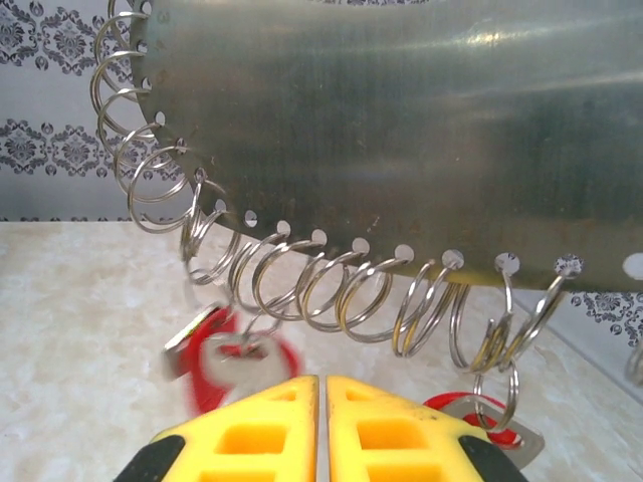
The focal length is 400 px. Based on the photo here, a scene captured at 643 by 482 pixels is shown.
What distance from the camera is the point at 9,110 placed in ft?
1.52

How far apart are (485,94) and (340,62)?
2.9 centimetres

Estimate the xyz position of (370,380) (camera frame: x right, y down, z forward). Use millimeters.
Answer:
(49, 137, 399)

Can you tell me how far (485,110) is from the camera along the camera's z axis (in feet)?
0.22

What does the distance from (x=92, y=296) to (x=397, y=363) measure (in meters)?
0.33

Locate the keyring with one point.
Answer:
[247, 359]

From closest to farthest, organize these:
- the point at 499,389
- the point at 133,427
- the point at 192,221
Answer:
the point at 192,221 → the point at 133,427 → the point at 499,389

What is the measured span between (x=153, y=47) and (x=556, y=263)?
0.335 ft

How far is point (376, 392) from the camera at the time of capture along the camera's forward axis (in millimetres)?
81

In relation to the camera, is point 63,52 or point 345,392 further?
point 63,52

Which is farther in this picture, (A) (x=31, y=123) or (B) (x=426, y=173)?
(A) (x=31, y=123)

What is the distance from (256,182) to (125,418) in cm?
29.0

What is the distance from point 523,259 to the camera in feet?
0.23

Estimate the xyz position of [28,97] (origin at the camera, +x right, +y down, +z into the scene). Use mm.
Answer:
(-349, -176, 466)

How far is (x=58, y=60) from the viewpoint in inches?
18.09

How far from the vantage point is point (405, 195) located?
7.8cm

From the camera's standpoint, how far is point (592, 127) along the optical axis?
6.1cm

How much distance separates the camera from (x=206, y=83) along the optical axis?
93 mm
